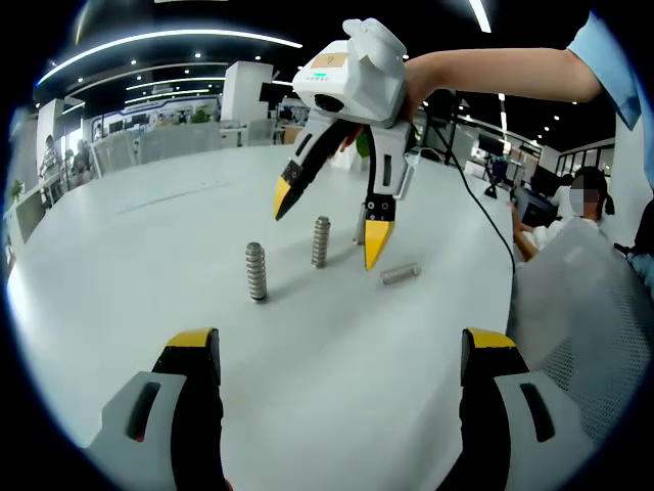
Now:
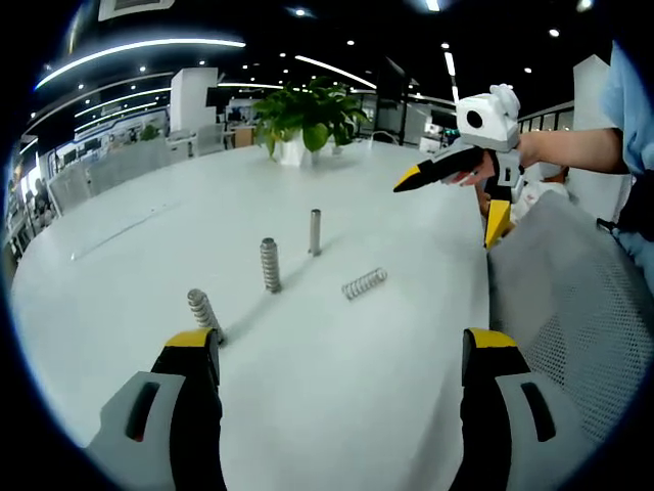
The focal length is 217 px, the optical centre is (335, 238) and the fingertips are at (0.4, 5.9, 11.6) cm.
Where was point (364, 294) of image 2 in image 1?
[398, 283]
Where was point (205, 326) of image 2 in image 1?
[252, 280]
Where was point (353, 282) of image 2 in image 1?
[390, 270]
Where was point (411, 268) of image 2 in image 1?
[443, 269]
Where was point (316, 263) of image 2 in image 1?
[358, 250]
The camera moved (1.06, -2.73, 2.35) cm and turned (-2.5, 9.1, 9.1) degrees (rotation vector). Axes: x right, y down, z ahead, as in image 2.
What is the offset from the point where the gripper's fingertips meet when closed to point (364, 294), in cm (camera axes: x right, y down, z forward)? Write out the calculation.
In image 1: (398, 283)
Lens distortion: small
Corrected for the turn = (398, 283) rotated by (2.5, -9.1, -9.1) degrees = (367, 264)
Disparity in y = 264 - 294 = -30 px
Pixels from centre = 264 - 238 = 26 px
Depth = (focal length * move down - pixels from centre * move ahead) / disparity = (217 * (-2.73) - 26 * 2.35) / (-30) = (-592.41 - 61.1) / (-30) = -653.51 / (-30) = 21.8 cm
Right of the camera ≈ 2.9 cm
Down from the camera ≈ 5.8 cm
From the fingertips = (right, down, depth) - fingertips = (2.9, 5.8, 21.8) - (0.4, 5.9, 11.6) = (2.5, -0.1, 10.2) cm
If I closed now, would that point be between the fingertips? no
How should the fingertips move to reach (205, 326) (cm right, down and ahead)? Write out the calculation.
In image 1: (252, 280)
Lens distortion: too large to triangulate
Depth ≈ 13.1 cm
Right of the camera ≈ -9.7 cm
Down from the camera ≈ 6.6 cm
From the fingertips = (right, down, depth) - fingertips = (-9.7, 6.6, 13.1) - (0.4, 5.9, 11.6) = (-10.1, 0.7, 1.5) cm
If I closed now, would that point be between the fingertips? no
